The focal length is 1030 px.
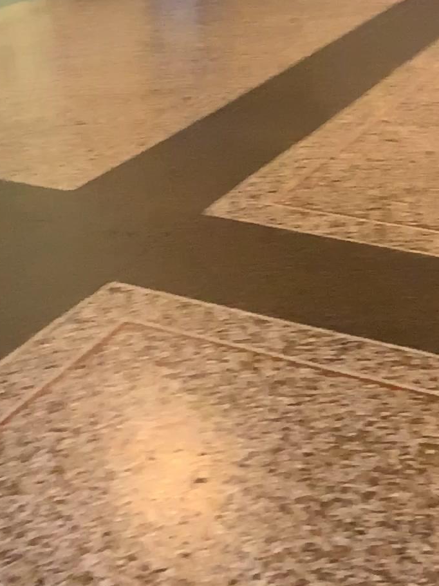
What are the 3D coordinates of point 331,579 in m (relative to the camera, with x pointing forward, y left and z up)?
(2.01, -0.22, -0.55)

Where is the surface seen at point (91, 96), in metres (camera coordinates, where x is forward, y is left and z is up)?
(4.79, 0.60, 0.92)

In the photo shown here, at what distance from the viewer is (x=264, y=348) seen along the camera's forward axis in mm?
2753

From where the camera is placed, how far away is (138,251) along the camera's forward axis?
3.30 m

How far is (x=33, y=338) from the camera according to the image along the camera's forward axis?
2869mm

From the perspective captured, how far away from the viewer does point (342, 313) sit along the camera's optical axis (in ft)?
9.45

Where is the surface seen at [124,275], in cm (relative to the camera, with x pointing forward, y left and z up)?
(316, 29, 5)

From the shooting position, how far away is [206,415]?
2505 mm

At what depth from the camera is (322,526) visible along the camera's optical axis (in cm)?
214

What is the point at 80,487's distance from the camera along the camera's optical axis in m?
2.30

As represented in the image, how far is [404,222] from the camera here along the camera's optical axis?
338 centimetres

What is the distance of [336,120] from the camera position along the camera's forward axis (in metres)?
4.31
